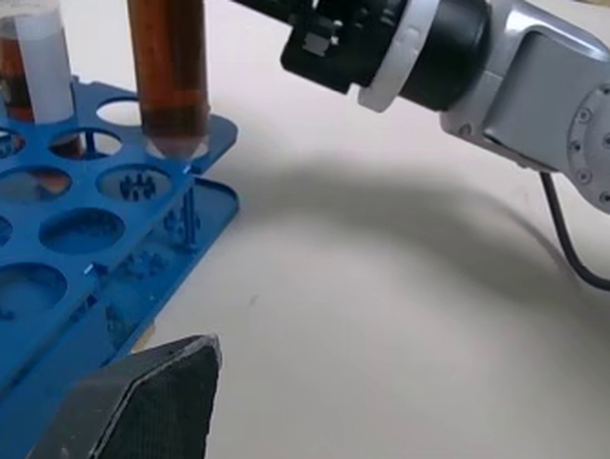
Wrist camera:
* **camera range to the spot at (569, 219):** 35.4 cm.
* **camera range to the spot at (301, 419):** 24.3 cm.
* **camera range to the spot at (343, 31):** 26.4 cm.
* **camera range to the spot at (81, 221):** 26.8 cm.
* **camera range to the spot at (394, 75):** 26.8 cm.
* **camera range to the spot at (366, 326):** 28.3 cm.
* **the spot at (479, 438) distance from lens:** 23.7 cm.
